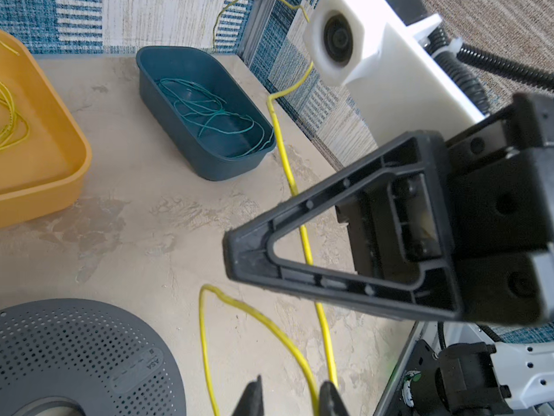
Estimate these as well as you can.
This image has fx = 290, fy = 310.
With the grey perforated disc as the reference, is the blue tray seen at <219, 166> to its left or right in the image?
right
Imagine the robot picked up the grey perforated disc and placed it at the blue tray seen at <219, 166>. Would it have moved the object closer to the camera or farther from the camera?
farther
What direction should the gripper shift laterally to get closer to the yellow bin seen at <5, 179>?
left
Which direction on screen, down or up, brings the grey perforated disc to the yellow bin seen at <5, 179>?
up
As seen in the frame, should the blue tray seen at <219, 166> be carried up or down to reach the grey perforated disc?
down
